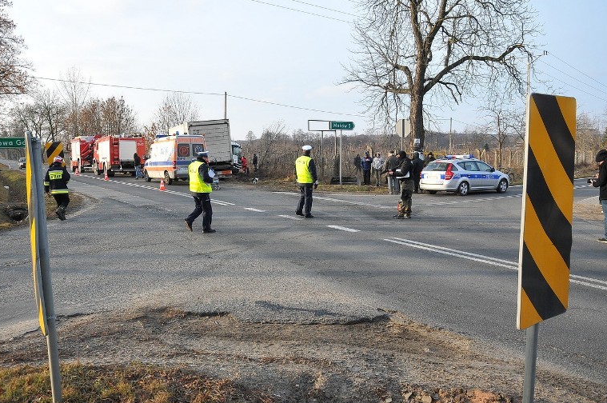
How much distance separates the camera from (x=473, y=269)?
7.77 meters

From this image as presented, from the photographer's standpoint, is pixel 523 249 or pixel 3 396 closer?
pixel 523 249

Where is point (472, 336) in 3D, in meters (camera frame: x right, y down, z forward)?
(1.59, 1.27, 4.91)

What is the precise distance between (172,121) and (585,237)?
164 feet

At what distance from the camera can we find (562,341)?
479 cm

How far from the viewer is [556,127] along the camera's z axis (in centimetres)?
266

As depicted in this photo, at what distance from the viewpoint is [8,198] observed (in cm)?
2441

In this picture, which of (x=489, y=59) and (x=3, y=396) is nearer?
(x=3, y=396)

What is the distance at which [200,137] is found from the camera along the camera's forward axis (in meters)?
27.4

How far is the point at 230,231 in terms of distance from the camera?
38.4 feet

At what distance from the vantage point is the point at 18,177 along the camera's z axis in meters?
38.5

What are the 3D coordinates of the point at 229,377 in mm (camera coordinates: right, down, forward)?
(-517, 1236, 3613)

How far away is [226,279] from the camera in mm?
7166

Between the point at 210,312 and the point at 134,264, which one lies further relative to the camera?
the point at 134,264

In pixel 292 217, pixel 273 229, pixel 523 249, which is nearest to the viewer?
pixel 523 249

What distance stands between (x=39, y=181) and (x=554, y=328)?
4.74 m

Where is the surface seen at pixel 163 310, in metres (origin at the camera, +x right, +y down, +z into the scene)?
(-1.54, 1.20, 5.65)

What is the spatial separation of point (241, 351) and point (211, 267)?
148 inches

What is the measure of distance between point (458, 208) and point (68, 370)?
49.1 ft

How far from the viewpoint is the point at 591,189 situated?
28.3 metres

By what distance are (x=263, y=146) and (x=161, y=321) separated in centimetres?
3155

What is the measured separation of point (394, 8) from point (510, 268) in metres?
21.1

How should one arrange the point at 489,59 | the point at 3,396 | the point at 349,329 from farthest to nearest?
the point at 489,59, the point at 349,329, the point at 3,396
